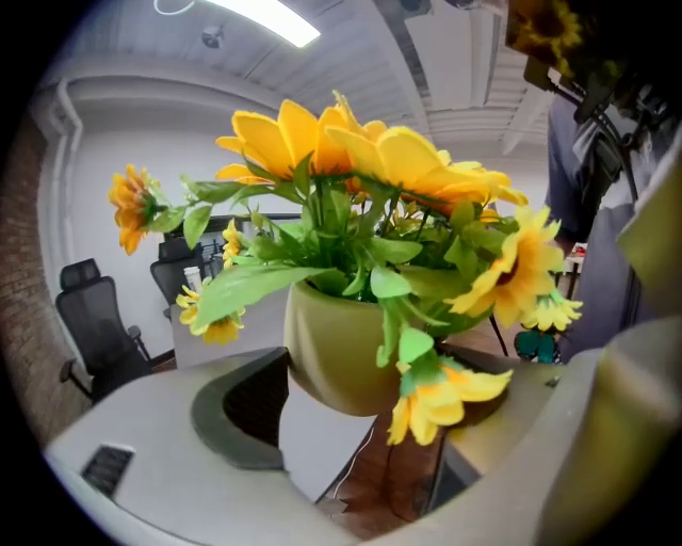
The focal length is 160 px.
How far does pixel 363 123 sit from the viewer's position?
2.322 metres

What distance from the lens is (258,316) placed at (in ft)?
1.937

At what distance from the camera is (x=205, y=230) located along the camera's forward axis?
58.80 inches

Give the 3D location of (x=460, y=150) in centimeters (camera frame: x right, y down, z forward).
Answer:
(240.1, -259.3, 273.9)

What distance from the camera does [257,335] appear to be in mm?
480

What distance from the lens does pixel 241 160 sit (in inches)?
60.11

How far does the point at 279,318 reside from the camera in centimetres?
58.7

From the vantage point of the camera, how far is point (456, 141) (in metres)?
2.698

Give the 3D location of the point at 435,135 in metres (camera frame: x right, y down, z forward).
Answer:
(1.742, -2.793, 2.654)

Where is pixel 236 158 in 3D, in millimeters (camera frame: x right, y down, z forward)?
(-1421, -1305, 1465)

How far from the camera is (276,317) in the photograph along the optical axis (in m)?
0.587

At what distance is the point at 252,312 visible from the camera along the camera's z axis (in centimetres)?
62.2
